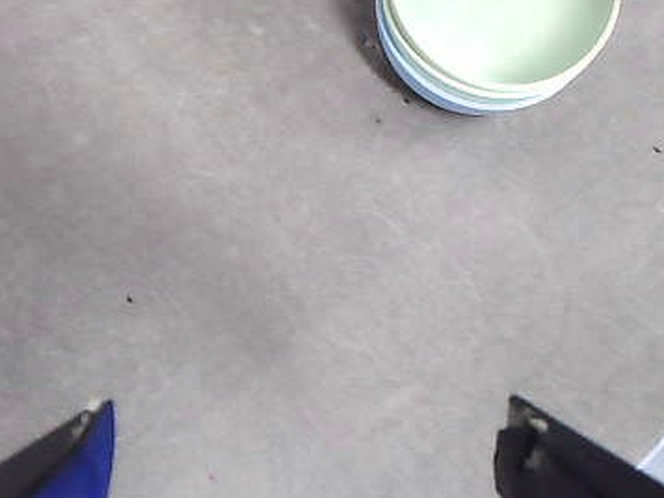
How far from the camera would you say pixel <92, 67> is (millimeters)?
532

What's the camera's distance to pixel <343, 344> (millimeters)?
487

Which sits further from the lens, pixel <110, 275> or pixel <625, 104>?
pixel <625, 104>

Along the viewing direction, how far away is pixel <519, 43> (millimeters)?
530

what is distance of pixel <127, 36> to the camera
[millimeters]
544

What's the depth of pixel <545, 301> in this frame (millimeters)?
514

